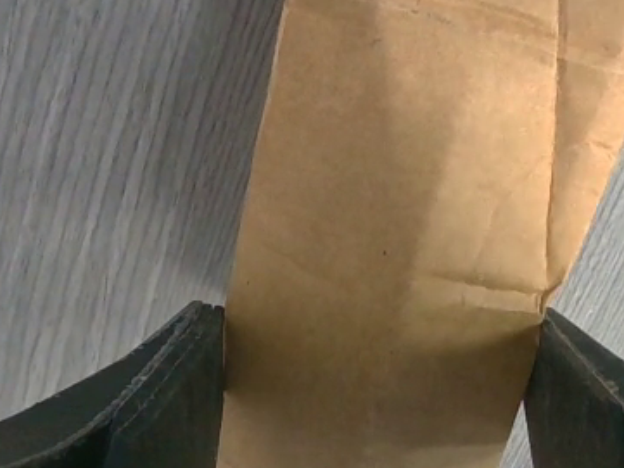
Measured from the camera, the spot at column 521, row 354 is 11.9 centimeters away.
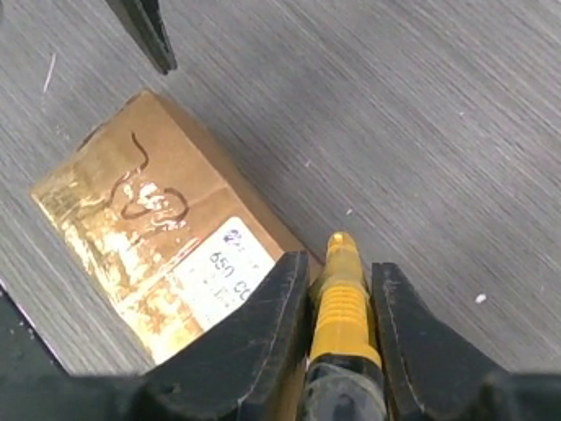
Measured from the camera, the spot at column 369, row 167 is 33.5 centimeters away.
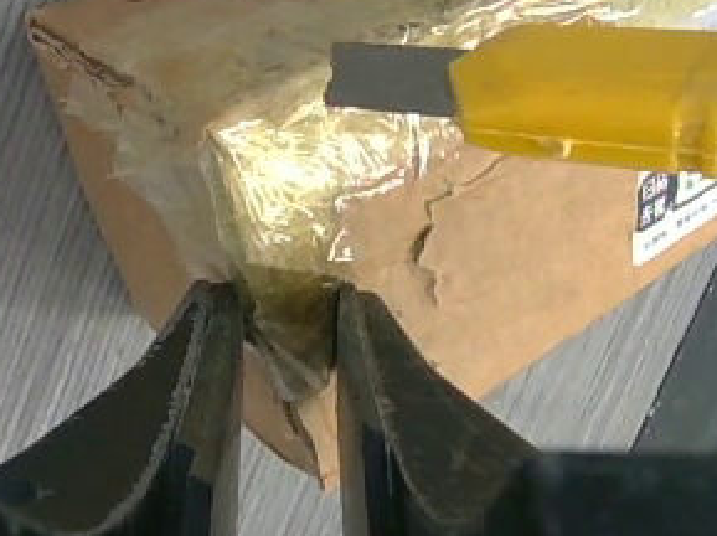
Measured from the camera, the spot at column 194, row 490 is 7.6 centimeters away.
